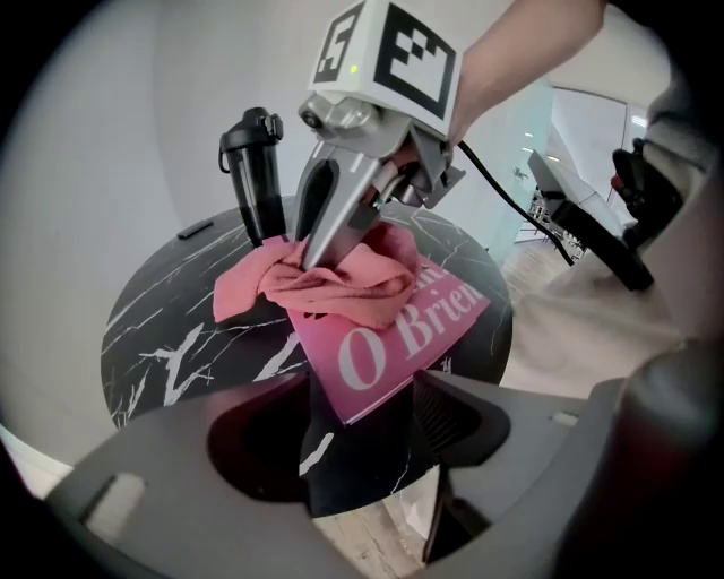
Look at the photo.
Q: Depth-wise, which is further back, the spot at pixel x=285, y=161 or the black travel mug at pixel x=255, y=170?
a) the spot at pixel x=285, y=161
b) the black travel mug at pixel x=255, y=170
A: a
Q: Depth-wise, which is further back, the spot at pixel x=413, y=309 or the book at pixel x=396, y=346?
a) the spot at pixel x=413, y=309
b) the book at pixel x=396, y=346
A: a
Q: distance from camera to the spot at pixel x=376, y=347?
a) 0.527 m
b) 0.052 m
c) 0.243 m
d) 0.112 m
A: d
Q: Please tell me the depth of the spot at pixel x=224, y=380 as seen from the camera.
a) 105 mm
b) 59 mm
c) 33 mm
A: a
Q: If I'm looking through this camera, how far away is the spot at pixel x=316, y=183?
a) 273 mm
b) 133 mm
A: b
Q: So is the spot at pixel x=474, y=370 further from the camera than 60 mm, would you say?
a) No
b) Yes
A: b
